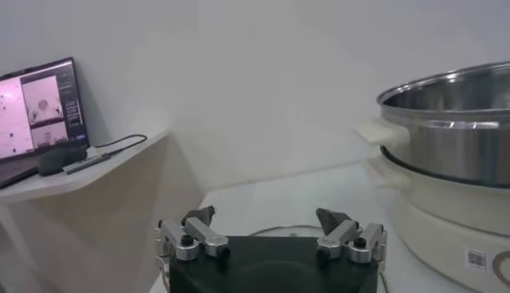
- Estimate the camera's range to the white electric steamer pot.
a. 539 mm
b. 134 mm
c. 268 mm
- c.
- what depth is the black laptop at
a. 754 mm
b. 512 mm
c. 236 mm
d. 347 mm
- a.
